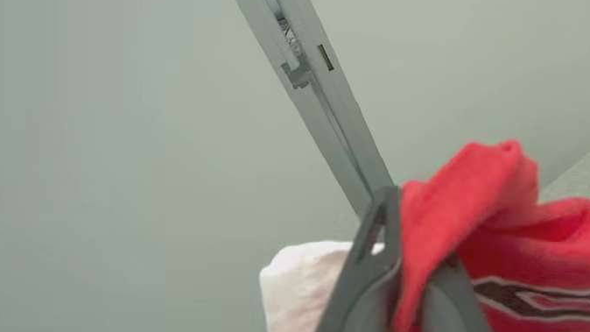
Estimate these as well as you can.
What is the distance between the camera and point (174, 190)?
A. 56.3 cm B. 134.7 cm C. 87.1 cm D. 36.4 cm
A. 56.3 cm
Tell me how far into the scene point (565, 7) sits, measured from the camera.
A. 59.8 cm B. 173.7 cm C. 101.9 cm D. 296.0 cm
A. 59.8 cm
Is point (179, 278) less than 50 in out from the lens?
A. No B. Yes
B. Yes
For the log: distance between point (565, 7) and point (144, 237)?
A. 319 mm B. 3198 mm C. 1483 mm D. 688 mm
D. 688 mm
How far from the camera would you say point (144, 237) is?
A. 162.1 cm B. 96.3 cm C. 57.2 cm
C. 57.2 cm
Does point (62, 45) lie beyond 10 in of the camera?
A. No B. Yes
B. Yes
